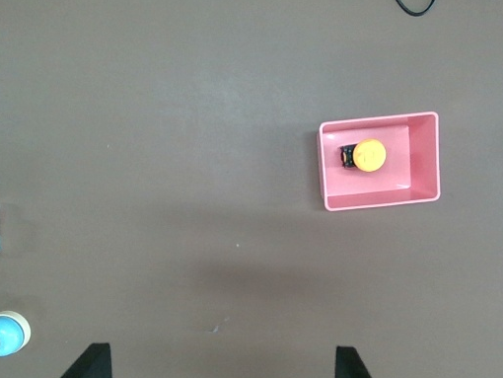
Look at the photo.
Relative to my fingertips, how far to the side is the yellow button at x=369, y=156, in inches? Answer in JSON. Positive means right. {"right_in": 6.0}
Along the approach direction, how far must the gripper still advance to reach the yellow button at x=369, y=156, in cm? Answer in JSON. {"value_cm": 30.2}
